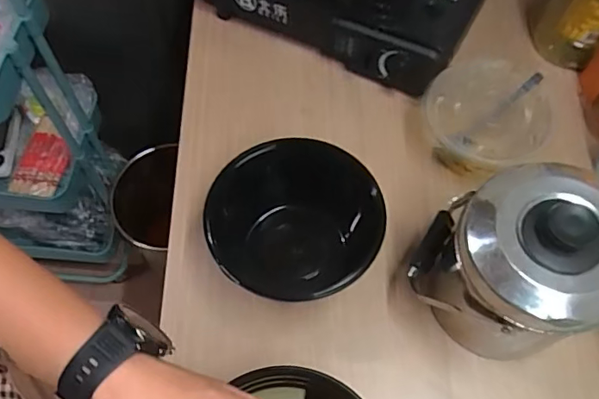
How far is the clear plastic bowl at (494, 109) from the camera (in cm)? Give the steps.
Edge pixels: (421, 114), (551, 114)
Physical span ≈ 14.5 cm
Span in the image = 551 − 421 = 130 px
Focal length ≈ 510 px
Depth = focal length × physical span ÷ span in the image = 510 × 14.5 ÷ 130 = 56.9 cm
